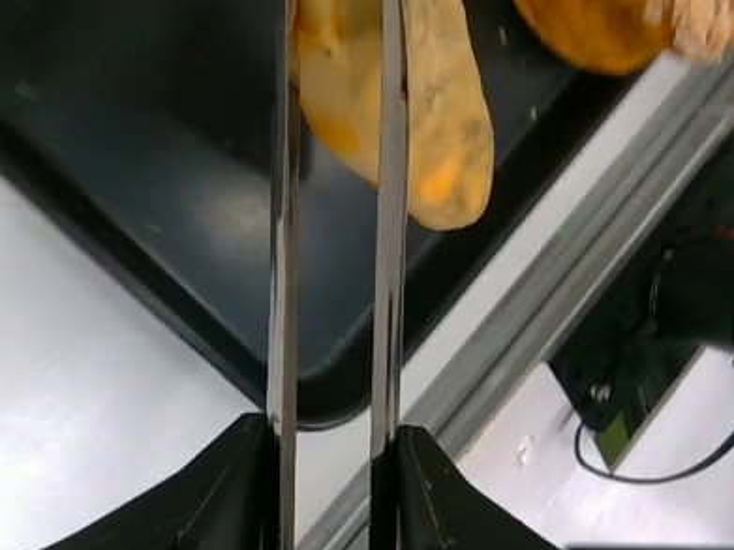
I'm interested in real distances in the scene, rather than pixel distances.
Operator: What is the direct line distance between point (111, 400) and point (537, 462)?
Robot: 0.252 metres
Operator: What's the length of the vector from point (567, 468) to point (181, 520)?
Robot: 0.390 metres
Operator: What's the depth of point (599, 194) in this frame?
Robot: 0.415 metres
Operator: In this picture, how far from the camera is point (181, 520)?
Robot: 0.088 metres
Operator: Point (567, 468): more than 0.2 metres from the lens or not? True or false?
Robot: true
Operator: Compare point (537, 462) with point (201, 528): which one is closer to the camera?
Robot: point (201, 528)
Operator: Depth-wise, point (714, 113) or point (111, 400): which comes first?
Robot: point (111, 400)
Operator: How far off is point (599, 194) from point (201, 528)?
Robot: 0.369 metres
